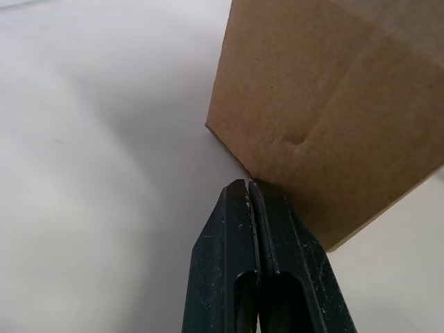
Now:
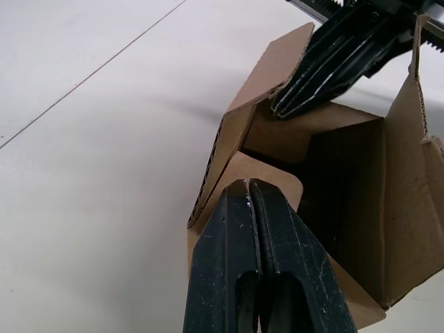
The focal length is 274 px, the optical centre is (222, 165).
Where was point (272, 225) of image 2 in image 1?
on the gripper
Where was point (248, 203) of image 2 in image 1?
on the gripper
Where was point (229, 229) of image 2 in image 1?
on the gripper
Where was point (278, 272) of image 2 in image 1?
on the gripper
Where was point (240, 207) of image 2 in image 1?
on the gripper
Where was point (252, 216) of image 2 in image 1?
on the gripper
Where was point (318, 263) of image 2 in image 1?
on the gripper
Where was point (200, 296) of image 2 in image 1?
on the gripper
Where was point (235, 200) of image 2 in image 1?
on the gripper
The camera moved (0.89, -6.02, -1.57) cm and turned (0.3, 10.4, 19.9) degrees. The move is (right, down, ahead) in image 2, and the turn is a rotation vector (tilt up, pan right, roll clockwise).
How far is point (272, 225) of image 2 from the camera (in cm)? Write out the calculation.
Match in image 1: it moves with the camera, so can't triangulate
Depth by eye ≈ 6.5 cm
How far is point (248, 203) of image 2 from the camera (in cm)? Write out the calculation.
Match in image 1: it moves with the camera, so can't triangulate
Depth by eye ≈ 7.4 cm
